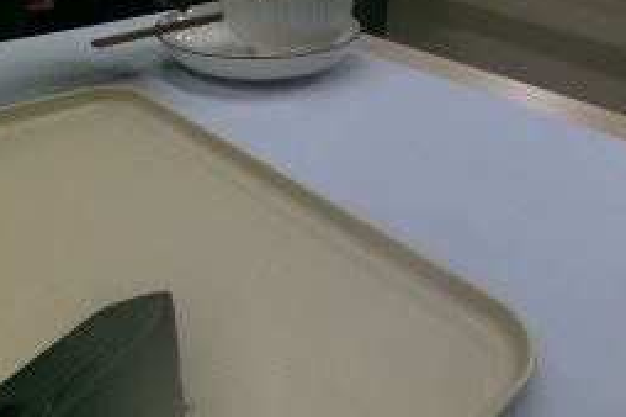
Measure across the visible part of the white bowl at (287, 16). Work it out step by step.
Physical size ≈ 9.8 cm
Opposite edges: (225, 17), (348, 17)
Size in pixels = 348 - 225 = 123 px
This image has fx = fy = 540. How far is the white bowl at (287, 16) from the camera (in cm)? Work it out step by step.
Depth = focal length * physical size / size in pixels = 540 * 9.8 / 123 = 43.0 cm
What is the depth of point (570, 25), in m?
1.38
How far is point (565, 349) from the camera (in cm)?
23.0
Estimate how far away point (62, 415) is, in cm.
6.1
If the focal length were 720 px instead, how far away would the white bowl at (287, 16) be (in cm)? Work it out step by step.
Depth = focal length * physical size / size in pixels = 720 * 9.8 / 123 = 57.4 cm
